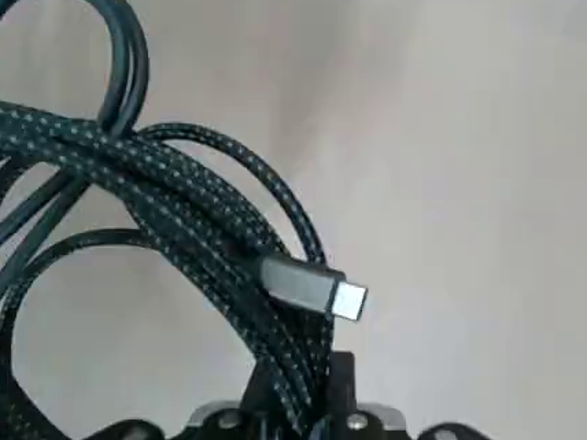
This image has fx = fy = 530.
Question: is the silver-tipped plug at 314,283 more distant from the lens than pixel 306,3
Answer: nope

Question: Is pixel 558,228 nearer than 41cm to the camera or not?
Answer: yep

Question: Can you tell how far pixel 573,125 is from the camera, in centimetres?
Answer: It's roughly 28.8cm from the lens.

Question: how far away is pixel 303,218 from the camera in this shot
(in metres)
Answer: It's roughly 0.154m from the lens.

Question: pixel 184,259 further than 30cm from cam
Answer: nope

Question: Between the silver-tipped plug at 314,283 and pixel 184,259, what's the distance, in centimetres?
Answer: I'd say 3.0cm.

